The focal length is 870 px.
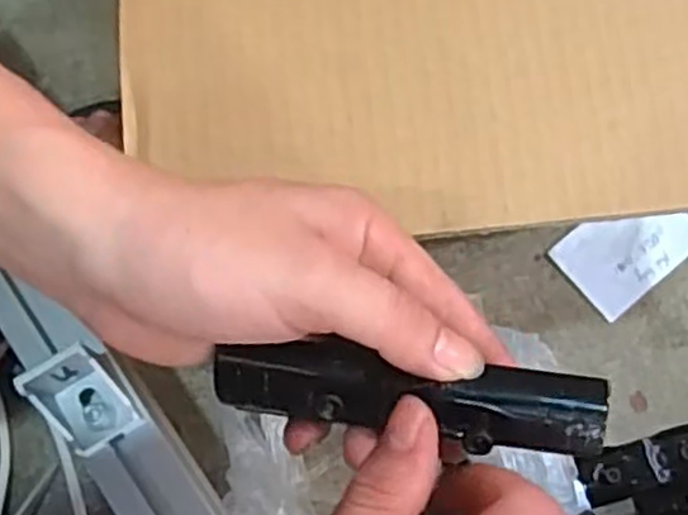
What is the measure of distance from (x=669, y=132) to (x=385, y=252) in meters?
0.14

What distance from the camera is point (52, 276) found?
0.899 ft

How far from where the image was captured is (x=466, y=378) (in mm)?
272

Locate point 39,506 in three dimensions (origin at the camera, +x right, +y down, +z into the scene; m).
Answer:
(-0.201, 0.168, 0.589)

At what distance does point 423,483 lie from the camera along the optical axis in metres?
0.25

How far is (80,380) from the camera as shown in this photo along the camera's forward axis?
0.46 metres

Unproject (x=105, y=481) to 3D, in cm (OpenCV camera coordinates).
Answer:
(-12.1, 11.6, 45.2)

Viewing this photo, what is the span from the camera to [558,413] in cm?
27.4

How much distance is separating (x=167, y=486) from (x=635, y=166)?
0.914ft

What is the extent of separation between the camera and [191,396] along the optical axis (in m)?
0.61

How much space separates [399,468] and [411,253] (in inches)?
2.88

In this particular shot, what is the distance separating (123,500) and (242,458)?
9.5cm

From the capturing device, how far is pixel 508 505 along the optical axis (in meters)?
0.24

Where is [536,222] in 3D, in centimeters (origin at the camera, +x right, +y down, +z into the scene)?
(7.4, -1.3, 33.1)

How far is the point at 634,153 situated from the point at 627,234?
0.29 metres

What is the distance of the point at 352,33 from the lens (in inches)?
14.48

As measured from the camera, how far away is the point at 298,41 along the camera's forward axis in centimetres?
36.8
